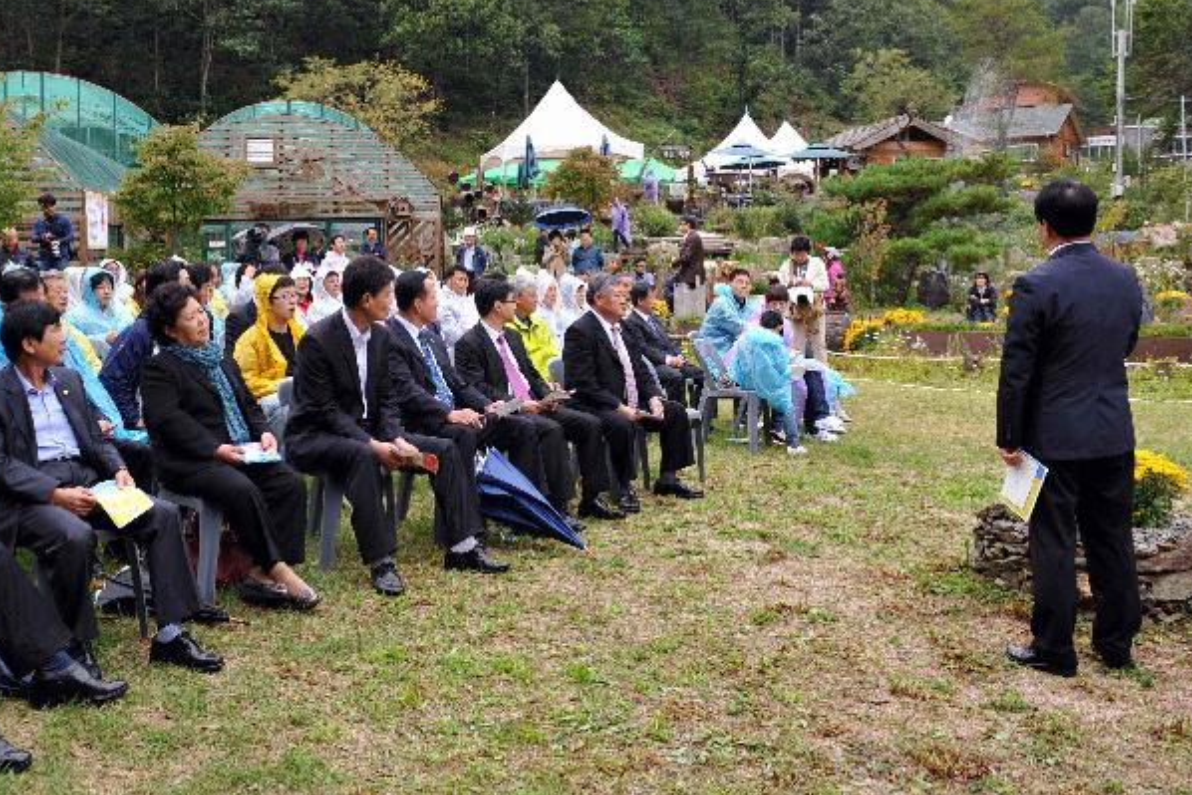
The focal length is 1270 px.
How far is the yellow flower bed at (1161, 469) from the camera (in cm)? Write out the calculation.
Edges: (1135, 464), (1189, 478)
True span ≈ 23.8 cm
Span in the image = sqrt((1189 - 1135)^2 + (478 - 464)^2) = 56 px
Distance = focal length * true span / span in the image = 1270 * 23.8 / 56 = 539.8 cm
